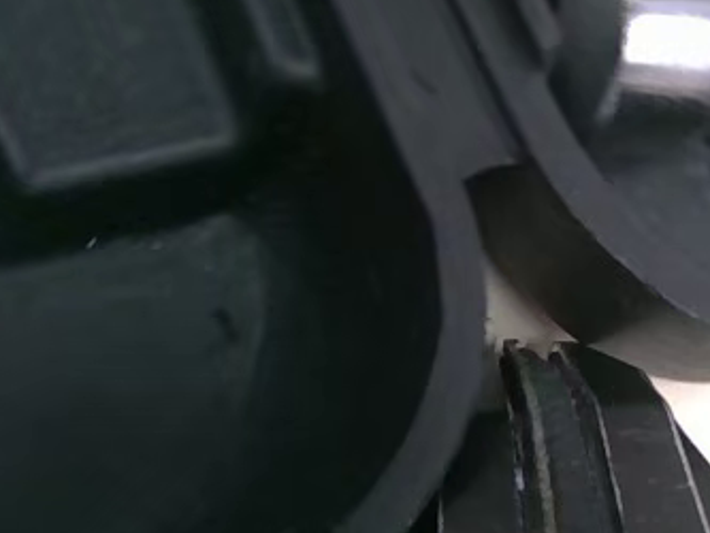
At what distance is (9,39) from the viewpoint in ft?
0.277

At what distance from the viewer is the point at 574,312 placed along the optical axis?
96mm

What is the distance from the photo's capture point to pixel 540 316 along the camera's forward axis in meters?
0.105

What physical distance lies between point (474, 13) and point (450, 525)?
4.9 cm

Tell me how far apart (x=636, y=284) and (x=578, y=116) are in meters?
0.020

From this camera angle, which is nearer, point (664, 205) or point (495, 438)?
point (495, 438)

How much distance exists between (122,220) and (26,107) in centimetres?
1.4

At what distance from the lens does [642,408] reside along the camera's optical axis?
72 millimetres

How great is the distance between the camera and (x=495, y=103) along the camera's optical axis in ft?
0.266

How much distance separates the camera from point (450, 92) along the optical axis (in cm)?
8.1

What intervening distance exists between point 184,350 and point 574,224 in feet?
0.137

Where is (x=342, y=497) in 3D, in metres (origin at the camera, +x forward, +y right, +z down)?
(0.068, -0.001, 0.019)

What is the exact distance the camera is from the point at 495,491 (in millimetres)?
65

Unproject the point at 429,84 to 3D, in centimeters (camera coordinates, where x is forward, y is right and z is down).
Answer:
(8.1, 0.7, -1.7)

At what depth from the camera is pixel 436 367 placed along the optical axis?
67mm

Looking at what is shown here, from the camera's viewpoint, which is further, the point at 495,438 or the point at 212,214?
the point at 212,214

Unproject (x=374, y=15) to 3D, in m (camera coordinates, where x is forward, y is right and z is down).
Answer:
(0.081, 0.002, -0.024)

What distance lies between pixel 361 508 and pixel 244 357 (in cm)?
3.0

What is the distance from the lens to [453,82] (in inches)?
3.20
